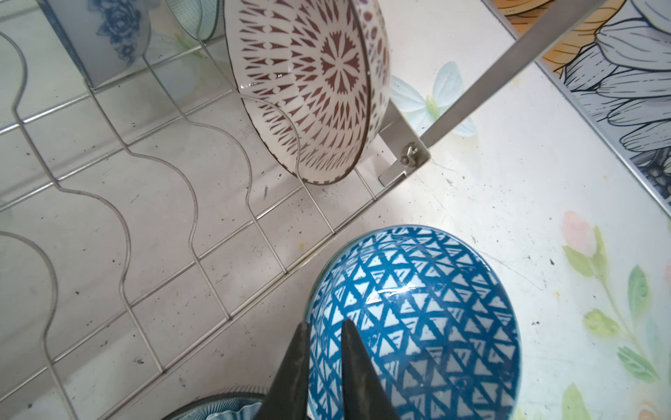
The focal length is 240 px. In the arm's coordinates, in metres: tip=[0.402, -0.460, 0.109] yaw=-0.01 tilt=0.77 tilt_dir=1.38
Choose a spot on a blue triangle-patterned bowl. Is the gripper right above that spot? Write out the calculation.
Blue triangle-patterned bowl: pixel (420, 293)
Where the gripper would land: (305, 309)
Gap right in the picture ≈ 0.076 m
Gap up in the picture ≈ 0.011 m
Picture right, in the arm's axes = (cos(yaw), sin(yaw)) = (cos(-0.01), sin(-0.01)) = (1.000, -0.010)
Picture up, in the arm's axes = (-sin(yaw), cos(yaw)) = (0.010, 1.000)
Move = gap right × picture right + gap up × picture up = 0.076 × (1.000, -0.010) + 0.011 × (0.010, 1.000) = (0.076, 0.010) m
New position = tip + move = (0.402, -0.460) + (0.076, 0.010) = (0.478, -0.450) m
Length of the move = √(0.076² + 0.010²) = 0.077 m
Lined up (within 0.02 m)? 0.077 ≥ 0.02, so no
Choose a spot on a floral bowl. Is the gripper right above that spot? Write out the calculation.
Floral bowl: pixel (308, 50)
Where the gripper would land: (305, 309)
Gap right in the picture ≈ -0.007 m
Gap up in the picture ≈ 0.159 m
Picture right, in the arm's axes = (cos(yaw), sin(yaw)) = (cos(-0.01), sin(-0.01)) = (1.000, -0.010)
Picture up, in the arm's axes = (-sin(yaw), cos(yaw)) = (0.010, 1.000)
Move = gap right × picture right + gap up × picture up = -0.007 × (1.000, -0.010) + 0.159 × (0.010, 1.000) = (-0.005, 0.159) m
New position = tip + move = (0.402, -0.460) + (-0.005, 0.159) = (0.397, -0.301) m
Length of the move = √((-0.005)² + 0.159²) = 0.159 m
Lined up (within 0.02 m)? 0.159 ≥ 0.02, so no
